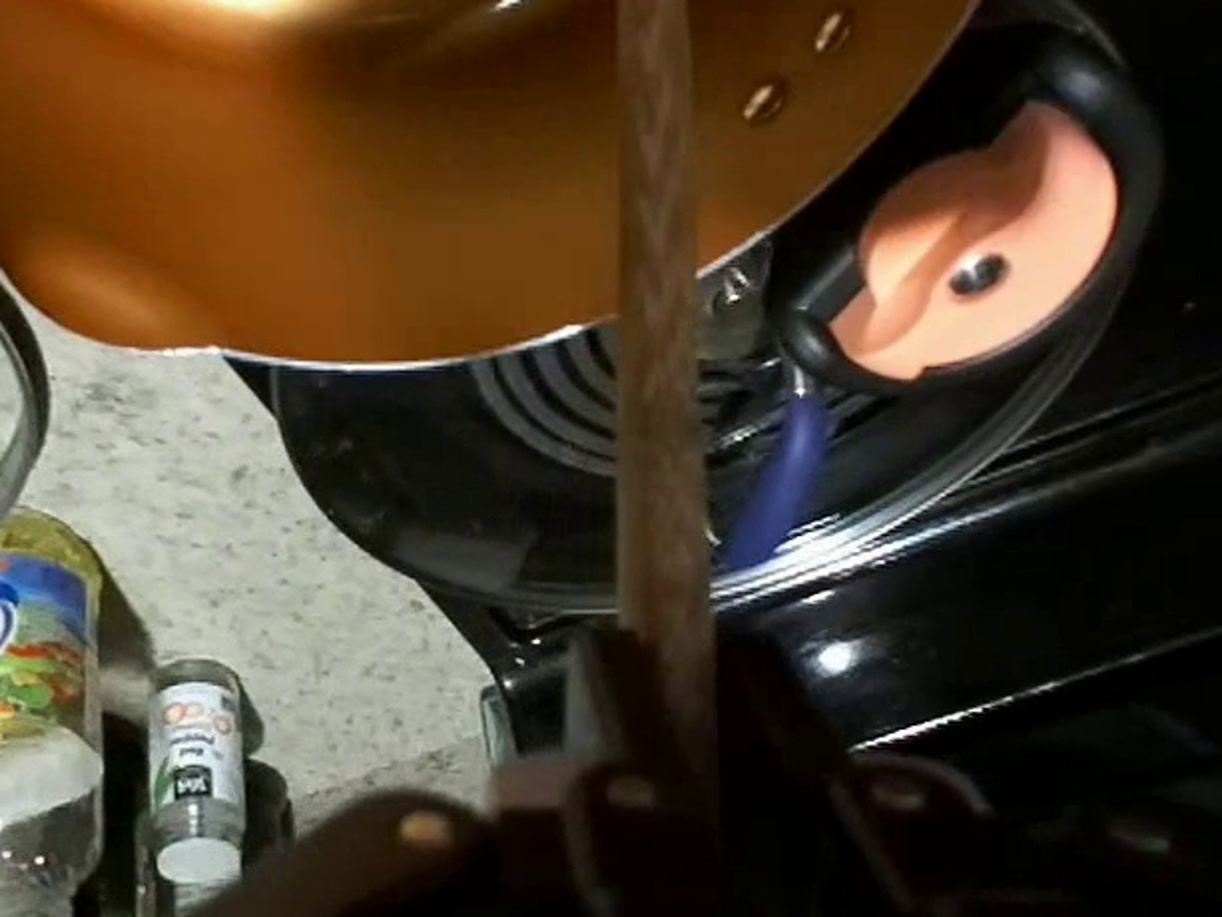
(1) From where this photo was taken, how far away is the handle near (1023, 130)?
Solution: 28.5cm
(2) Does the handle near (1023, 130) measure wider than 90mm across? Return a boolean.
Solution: false
